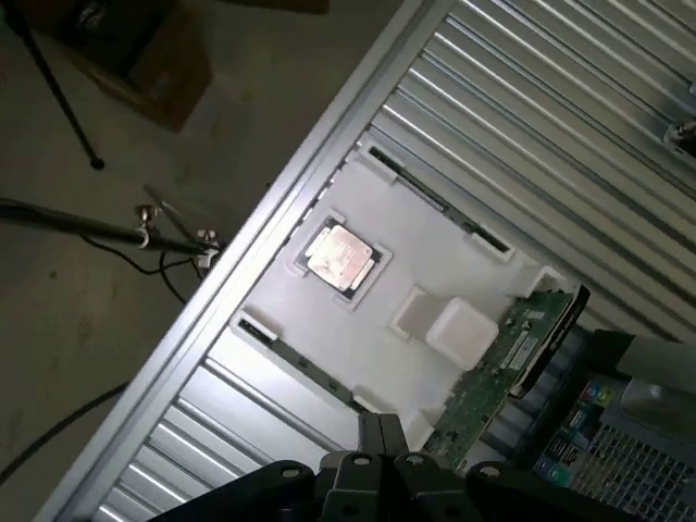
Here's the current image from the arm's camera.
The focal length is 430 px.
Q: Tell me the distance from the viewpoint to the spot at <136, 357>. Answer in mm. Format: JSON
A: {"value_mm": 1177}
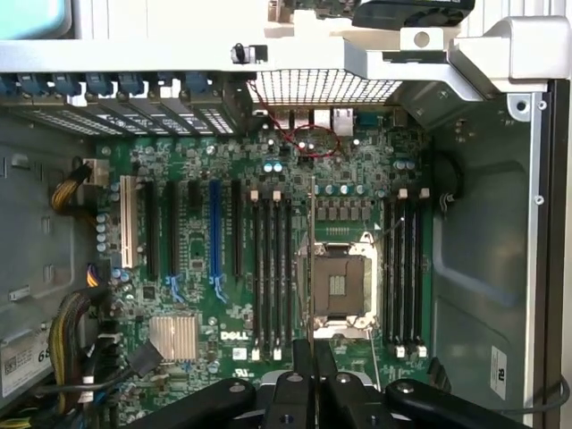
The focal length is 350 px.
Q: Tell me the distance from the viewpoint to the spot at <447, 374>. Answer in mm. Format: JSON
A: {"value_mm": 308}
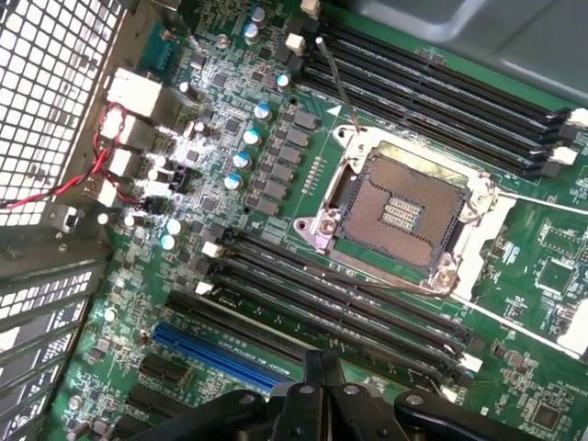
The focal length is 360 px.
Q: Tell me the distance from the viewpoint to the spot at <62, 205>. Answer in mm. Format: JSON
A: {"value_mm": 182}
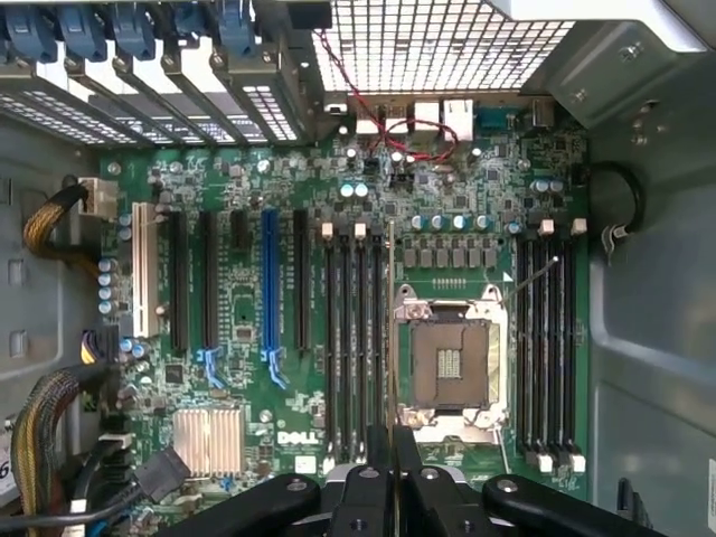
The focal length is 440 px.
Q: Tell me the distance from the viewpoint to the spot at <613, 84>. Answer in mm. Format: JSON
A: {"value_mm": 194}
